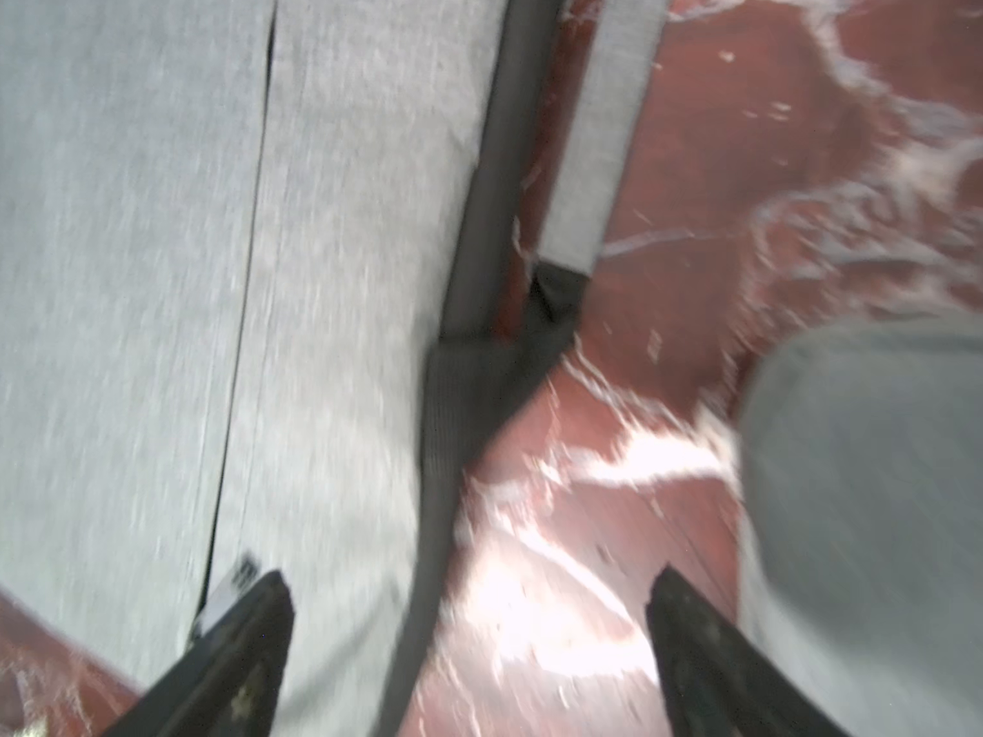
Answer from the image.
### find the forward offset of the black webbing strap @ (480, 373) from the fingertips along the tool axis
4.8cm in the pointing direction.

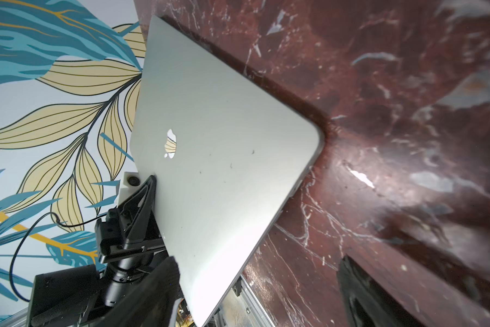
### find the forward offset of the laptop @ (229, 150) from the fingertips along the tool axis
7.2cm in the pointing direction.

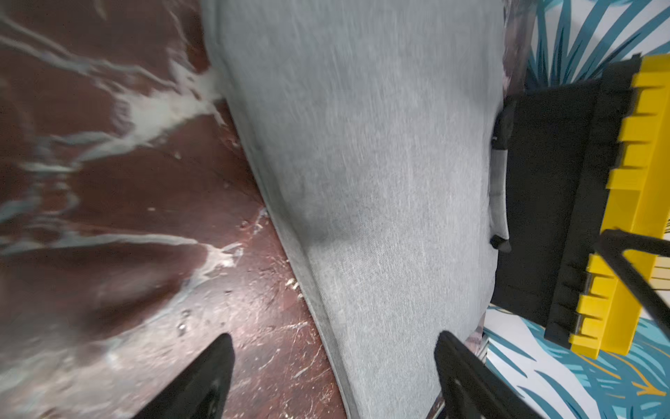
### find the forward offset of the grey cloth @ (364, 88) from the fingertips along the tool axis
6.5cm in the pointing direction.

